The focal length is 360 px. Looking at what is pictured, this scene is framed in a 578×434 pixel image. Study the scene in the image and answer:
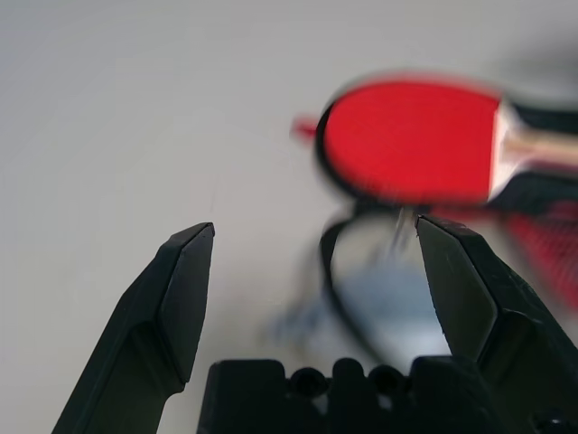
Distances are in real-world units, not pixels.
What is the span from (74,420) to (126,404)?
1.2 cm

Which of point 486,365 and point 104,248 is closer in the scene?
point 486,365

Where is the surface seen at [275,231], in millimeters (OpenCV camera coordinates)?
(-11, 9, 283)

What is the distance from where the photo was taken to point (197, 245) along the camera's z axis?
0.364 feet

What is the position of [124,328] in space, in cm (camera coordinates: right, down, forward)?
(-3.5, 2.3, 7.4)

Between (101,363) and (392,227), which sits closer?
(101,363)

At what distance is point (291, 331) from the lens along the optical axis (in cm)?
24.3

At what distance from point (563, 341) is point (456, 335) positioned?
28 mm

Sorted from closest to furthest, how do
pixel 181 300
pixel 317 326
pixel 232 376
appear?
pixel 232 376 < pixel 181 300 < pixel 317 326

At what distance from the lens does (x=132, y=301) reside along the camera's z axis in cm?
8.1

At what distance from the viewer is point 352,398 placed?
5.7cm

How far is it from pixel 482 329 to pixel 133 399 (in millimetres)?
77

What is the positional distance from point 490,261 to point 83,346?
26.0 centimetres

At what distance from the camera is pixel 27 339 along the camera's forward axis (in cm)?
25.0

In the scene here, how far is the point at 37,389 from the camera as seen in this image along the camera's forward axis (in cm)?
23.2

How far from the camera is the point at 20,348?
246 millimetres

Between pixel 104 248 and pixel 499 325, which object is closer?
pixel 499 325

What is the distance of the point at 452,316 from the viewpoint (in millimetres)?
97

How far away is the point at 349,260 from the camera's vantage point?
0.875 ft

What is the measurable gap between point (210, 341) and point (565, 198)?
0.960ft

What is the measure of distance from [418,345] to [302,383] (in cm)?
19.6

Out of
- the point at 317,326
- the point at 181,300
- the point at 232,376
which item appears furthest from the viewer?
the point at 317,326

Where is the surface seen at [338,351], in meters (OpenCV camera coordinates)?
(0.032, 0.087, 0.234)
